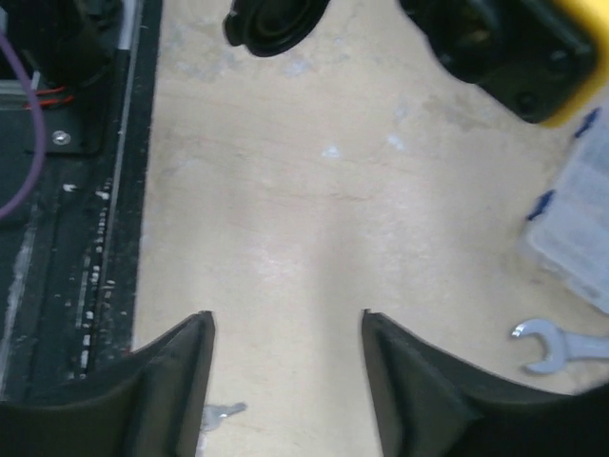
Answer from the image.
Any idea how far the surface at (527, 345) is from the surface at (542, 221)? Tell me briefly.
About 4.4 inches, straight-line.
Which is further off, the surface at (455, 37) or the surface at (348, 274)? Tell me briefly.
The surface at (348, 274), I'd say.
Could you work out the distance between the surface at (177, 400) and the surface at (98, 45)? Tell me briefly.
Roughly 15.7 inches.
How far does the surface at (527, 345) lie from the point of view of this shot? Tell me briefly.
Approximately 14.8 inches.
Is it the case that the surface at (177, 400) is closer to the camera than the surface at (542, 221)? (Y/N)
Y
